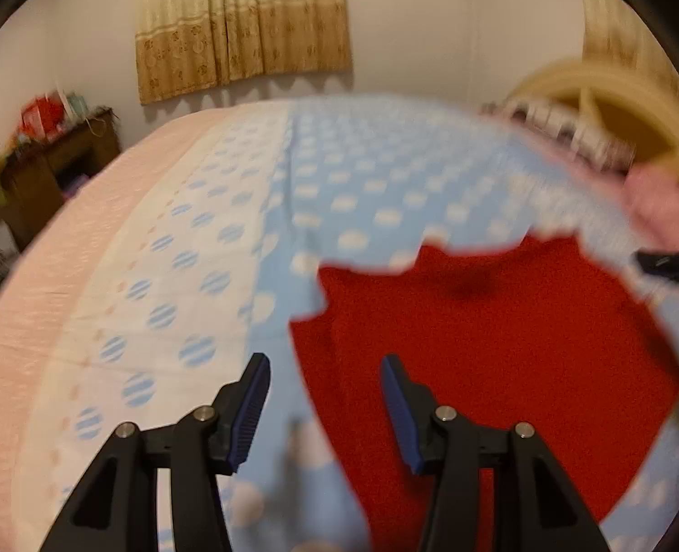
i need the depth for the spot at (233,226)
29.1 centimeters
Compare the depth of the spot at (391,154) and the spot at (245,115). Which is farther?
the spot at (245,115)
Give me the depth of the spot at (477,197).
34.2 centimeters
In terms of distance from the camera, does the spot at (179,371) exceed the spot at (270,159)? Answer yes or no.
no
What's the z-distance of the spot at (260,54) from the camera?
133.4 centimeters
How much distance lies between the spot at (270,159) and the spot at (260,54), point to point?
161.2 centimeters
